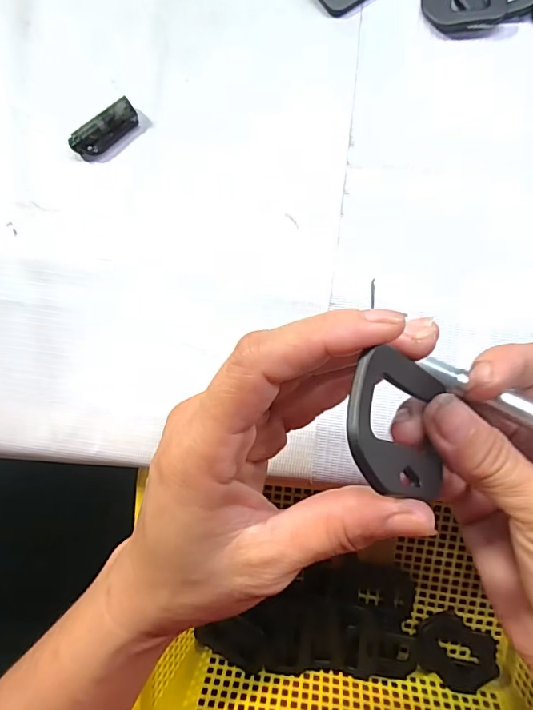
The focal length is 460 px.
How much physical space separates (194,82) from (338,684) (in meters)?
0.434

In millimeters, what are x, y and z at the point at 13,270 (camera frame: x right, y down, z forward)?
(-136, -45, 248)

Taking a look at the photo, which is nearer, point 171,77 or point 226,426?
point 226,426

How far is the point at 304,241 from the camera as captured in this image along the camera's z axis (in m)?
0.241

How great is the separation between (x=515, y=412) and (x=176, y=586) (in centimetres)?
13.2

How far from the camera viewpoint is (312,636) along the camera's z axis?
1.195ft

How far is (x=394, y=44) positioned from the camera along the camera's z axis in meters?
0.248

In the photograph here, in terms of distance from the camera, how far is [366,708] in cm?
34.8

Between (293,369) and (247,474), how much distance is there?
6.8 centimetres

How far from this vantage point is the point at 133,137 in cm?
25.2

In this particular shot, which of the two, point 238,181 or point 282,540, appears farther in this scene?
point 238,181

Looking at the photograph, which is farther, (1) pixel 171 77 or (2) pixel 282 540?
(1) pixel 171 77

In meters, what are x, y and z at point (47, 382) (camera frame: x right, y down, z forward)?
(-0.114, 0.014, 0.241)

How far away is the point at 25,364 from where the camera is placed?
0.243 m

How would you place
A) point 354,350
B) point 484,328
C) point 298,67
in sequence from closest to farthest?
point 354,350, point 484,328, point 298,67

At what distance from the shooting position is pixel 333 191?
0.795ft

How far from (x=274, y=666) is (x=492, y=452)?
310 millimetres

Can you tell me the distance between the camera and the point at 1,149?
255 millimetres

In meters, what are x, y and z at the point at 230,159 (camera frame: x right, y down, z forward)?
(-0.019, -0.106, 0.251)

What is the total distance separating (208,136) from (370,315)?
0.177m

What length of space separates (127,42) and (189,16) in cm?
3.7

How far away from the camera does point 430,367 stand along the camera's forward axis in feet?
0.573

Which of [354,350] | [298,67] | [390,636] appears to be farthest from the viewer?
[390,636]
